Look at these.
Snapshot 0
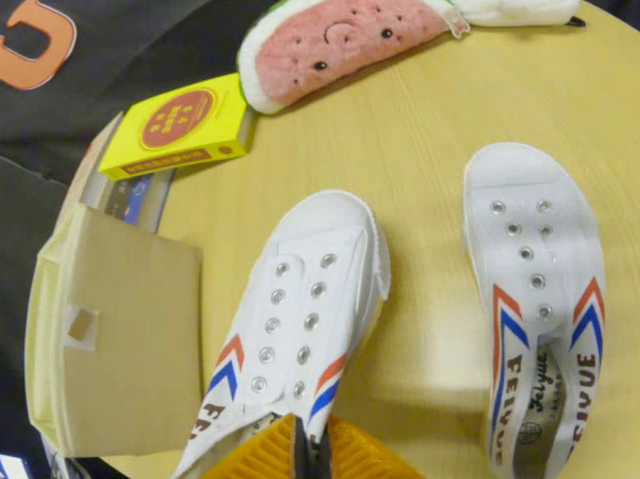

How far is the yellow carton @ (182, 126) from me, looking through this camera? Seen from the camera, the yellow carton @ (182, 126) lies at a depth of 40.8 cm.
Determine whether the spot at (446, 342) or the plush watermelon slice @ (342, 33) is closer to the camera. Checking the spot at (446, 342) against the plush watermelon slice @ (342, 33), the one with less depth is the spot at (446, 342).
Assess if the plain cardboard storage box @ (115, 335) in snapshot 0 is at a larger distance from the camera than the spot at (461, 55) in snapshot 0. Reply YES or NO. NO
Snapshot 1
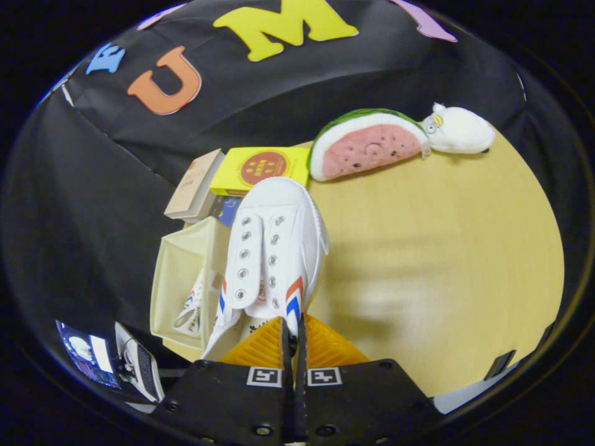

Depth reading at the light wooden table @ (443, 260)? The light wooden table @ (443, 260) appears at a camera distance of 28.0 cm.
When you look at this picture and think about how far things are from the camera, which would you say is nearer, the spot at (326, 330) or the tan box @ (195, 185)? Of the spot at (326, 330) and the tan box @ (195, 185), the camera is closer to the spot at (326, 330).
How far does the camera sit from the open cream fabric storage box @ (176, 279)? The depth of the open cream fabric storage box @ (176, 279) is 41.0 cm.
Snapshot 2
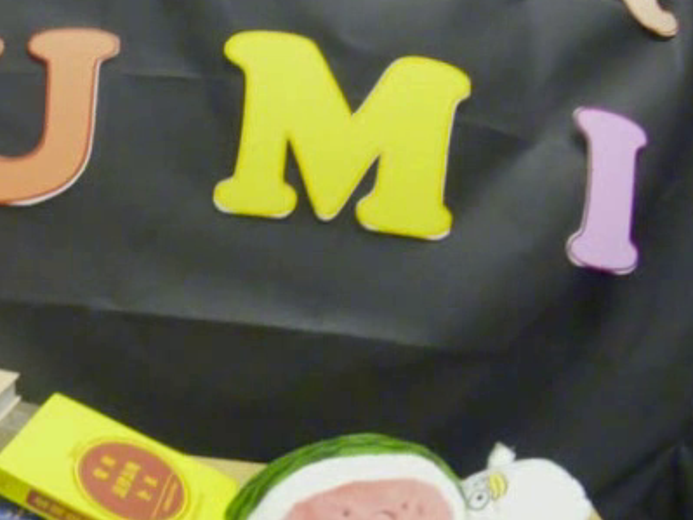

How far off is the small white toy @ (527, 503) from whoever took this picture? The small white toy @ (527, 503) sits 63.2 cm from the camera.
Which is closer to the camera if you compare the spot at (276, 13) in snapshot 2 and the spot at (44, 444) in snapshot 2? Looking at the spot at (276, 13) in snapshot 2 and the spot at (44, 444) in snapshot 2, what sits nearer the lens is the spot at (44, 444) in snapshot 2.
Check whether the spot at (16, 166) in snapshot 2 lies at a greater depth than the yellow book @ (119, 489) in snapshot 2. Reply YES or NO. YES
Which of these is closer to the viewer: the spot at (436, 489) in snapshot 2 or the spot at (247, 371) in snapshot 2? Of the spot at (436, 489) in snapshot 2 and the spot at (247, 371) in snapshot 2, the camera is closer to the spot at (436, 489) in snapshot 2.
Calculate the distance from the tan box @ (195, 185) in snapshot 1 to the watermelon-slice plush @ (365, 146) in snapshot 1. The vector from the tan box @ (195, 185) in snapshot 1 to the watermelon-slice plush @ (365, 146) in snapshot 1 has a length of 48.3 cm.
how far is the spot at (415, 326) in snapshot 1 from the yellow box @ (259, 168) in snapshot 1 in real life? The direct distance between the yellow box @ (259, 168) in snapshot 1 and the spot at (415, 326) in snapshot 1 works out to 53.3 cm.
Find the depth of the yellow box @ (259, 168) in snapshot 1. In camera coordinates, the yellow box @ (259, 168) in snapshot 1 has a depth of 50.8 cm.
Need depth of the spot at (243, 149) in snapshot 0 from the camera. The distance between the lens and the spot at (243, 149) in snapshot 0 is 39.3 cm.
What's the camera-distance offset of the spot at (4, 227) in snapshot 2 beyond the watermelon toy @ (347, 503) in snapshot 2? The distance from the camera to the spot at (4, 227) in snapshot 2 minus the distance to the watermelon toy @ (347, 503) in snapshot 2 comes out to 11.1 cm.
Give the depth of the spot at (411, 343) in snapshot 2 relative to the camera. The distance between the lens and the spot at (411, 343) in snapshot 2 is 84.8 cm.
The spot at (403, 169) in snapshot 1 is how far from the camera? The spot at (403, 169) in snapshot 1 appears at a camera distance of 42.0 cm.
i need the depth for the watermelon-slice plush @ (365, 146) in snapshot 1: The estimated depth of the watermelon-slice plush @ (365, 146) in snapshot 1 from the camera is 37.9 cm.
